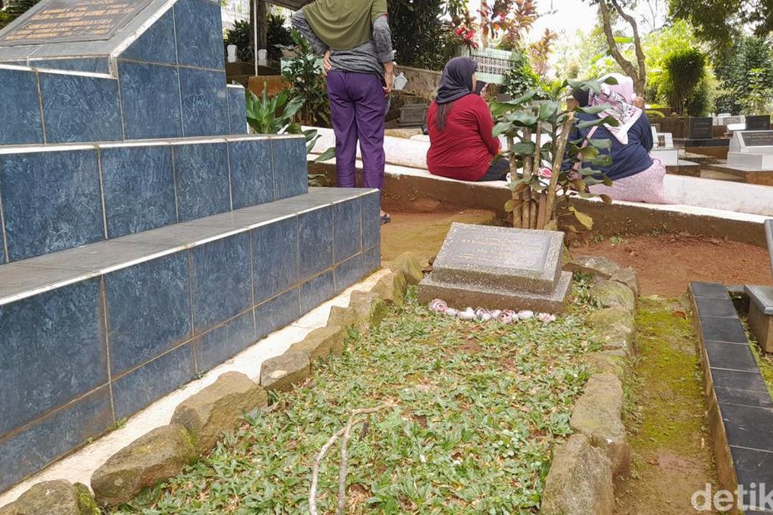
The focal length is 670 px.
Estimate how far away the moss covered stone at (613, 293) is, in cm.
403.9
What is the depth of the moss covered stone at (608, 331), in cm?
343.4
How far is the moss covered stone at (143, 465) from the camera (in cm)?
197.4
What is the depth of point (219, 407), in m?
2.316
